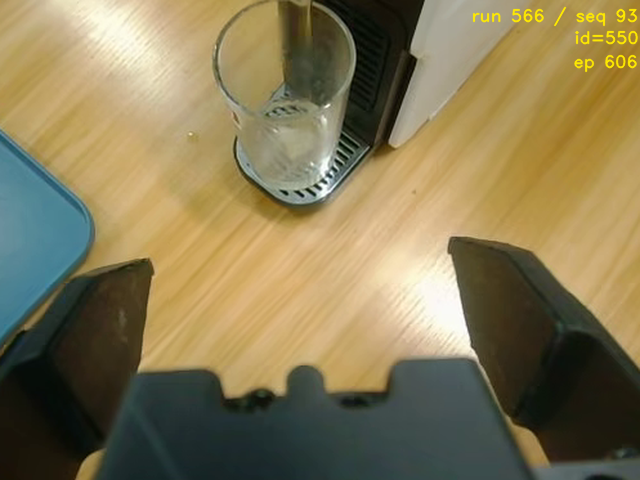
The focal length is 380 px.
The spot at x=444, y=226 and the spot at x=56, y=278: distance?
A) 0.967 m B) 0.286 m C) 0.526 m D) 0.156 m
B
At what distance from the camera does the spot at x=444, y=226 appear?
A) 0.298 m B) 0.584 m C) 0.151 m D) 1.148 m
A
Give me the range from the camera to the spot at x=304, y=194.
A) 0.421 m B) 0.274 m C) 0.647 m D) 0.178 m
B
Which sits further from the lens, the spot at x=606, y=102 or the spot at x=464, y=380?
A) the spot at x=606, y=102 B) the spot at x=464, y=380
A
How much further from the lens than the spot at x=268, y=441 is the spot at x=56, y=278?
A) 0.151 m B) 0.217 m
B
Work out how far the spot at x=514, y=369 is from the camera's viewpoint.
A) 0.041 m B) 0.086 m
B
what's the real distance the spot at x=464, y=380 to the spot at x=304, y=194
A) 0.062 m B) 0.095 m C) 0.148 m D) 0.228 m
D
